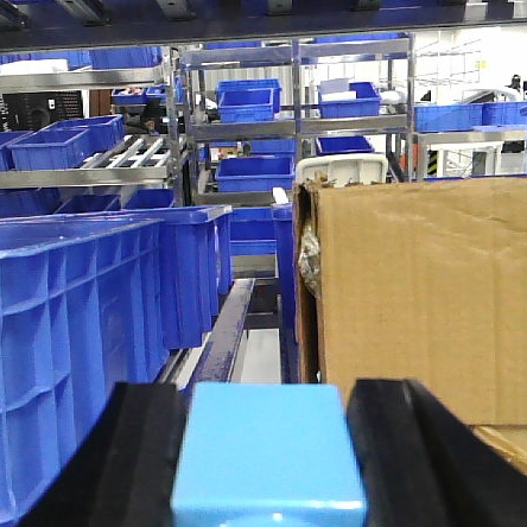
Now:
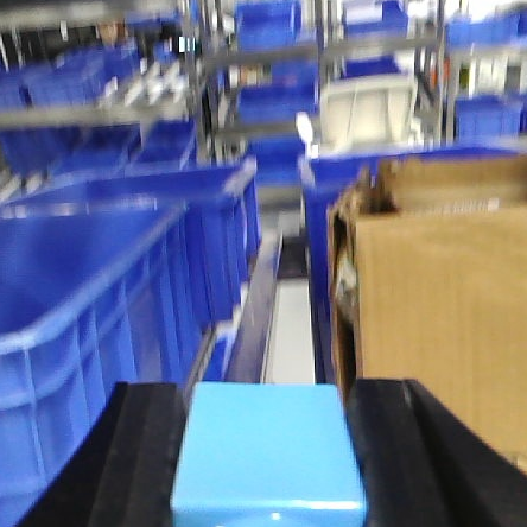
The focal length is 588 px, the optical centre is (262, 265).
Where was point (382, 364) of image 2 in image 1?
[343, 334]
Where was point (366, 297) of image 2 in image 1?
[327, 263]
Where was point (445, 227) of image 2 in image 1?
[400, 195]
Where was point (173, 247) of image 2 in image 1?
[146, 251]
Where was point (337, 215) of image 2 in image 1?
[302, 191]
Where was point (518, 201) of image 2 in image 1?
hidden
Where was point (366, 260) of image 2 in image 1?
[328, 226]
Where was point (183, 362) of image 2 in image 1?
[150, 375]
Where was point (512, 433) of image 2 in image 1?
[467, 401]
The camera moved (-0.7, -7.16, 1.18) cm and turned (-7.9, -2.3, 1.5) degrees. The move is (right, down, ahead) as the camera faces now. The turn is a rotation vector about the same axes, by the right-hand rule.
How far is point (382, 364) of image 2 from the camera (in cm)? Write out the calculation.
In image 1: (343, 334)
Lens distortion: small
With the camera's turn undone = (343, 334) rotated by (7.9, 2.3, -1.5) degrees = (367, 250)
Disparity in y = 250 - 364 = -114 px
Pixels from centre = 250 - 265 = -15 px
Depth = (focal length · move down - pixels from centre · move ahead) / disparity = (588 · (-7.16) - (-15) · 1.18) / (-114) = (-4210.08 - (-17.7)) / (-114) = -4192.38 / (-114) = 36.8 cm
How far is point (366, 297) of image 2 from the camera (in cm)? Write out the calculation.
In image 1: (327, 263)
Lens distortion: small
With the camera's turn undone = (327, 263) rotated by (7.9, 2.3, -1.5) degrees = (351, 179)
Disparity in y = 179 - 297 = -118 px
Pixels from centre = 179 - 265 = -86 px
Depth = (focal length · move down - pixels from centre · move ahead) / disparity = (588 · (-7.16) - (-86) · 1.18) / (-118) = (-4210.08 - (-101.48)) / (-118) = -4108.6 / (-118) = 34.8 cm
